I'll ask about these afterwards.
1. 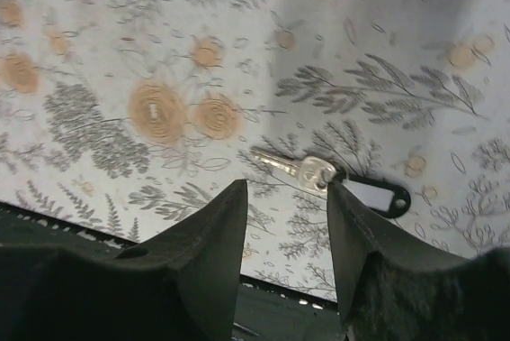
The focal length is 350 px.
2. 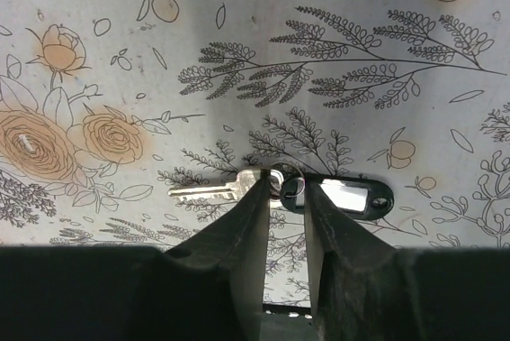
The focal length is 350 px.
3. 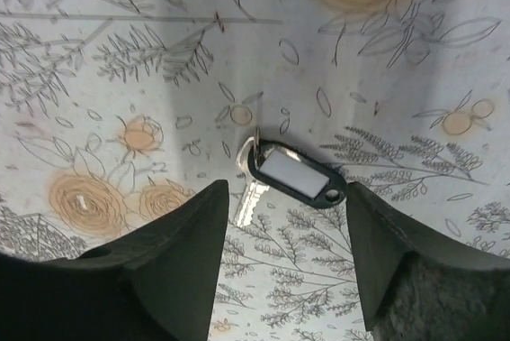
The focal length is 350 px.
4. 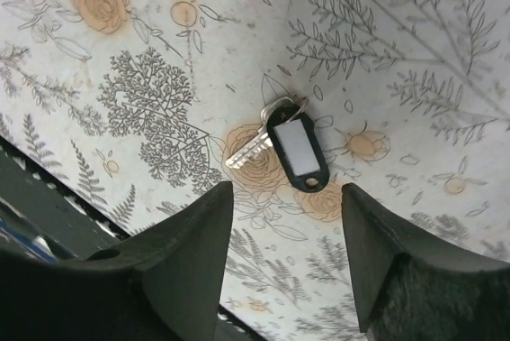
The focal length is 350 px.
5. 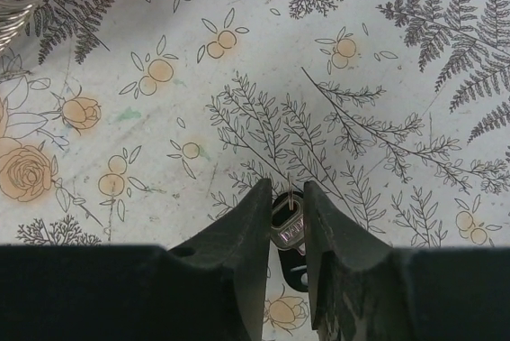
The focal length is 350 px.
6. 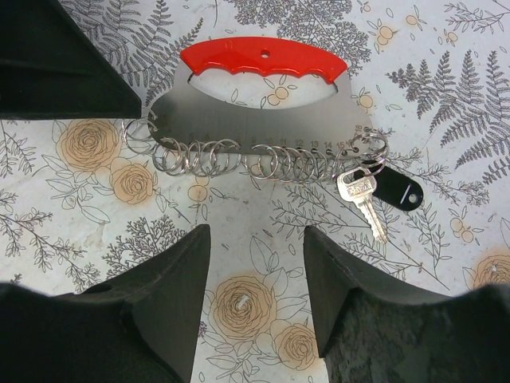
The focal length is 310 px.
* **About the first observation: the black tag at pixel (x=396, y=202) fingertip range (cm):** 8.6
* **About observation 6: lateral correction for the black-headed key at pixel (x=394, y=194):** right
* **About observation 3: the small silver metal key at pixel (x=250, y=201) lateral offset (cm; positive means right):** -1.7
